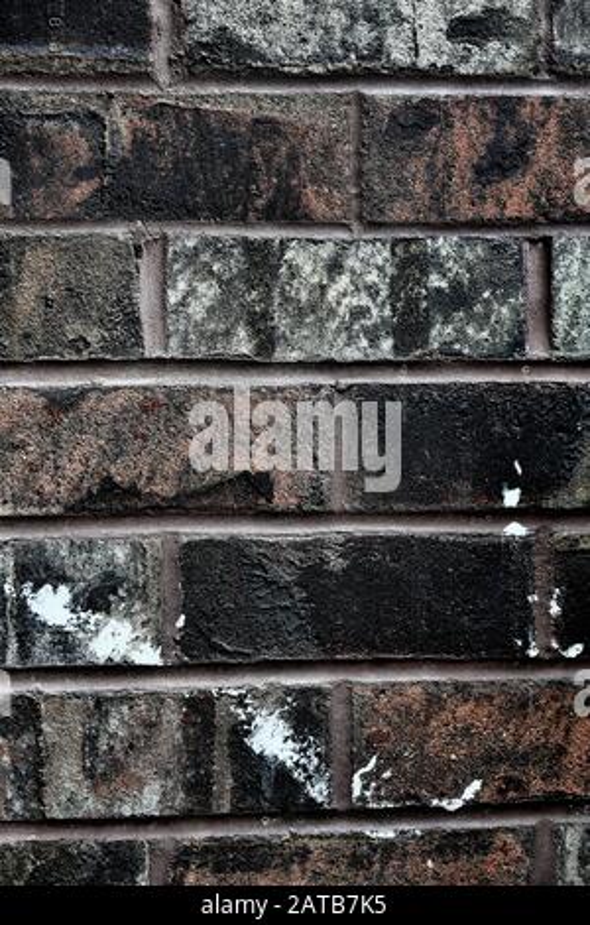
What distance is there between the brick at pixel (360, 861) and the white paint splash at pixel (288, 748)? 3.0 in
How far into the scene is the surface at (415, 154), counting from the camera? 41.1 in
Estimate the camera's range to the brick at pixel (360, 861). 41.3 in
